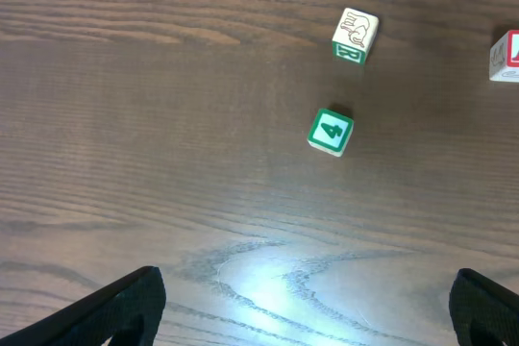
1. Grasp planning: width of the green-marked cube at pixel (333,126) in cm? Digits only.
3.1
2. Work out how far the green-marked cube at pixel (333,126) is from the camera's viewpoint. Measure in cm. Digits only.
25.2
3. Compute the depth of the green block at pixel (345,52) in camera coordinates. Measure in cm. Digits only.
27.0
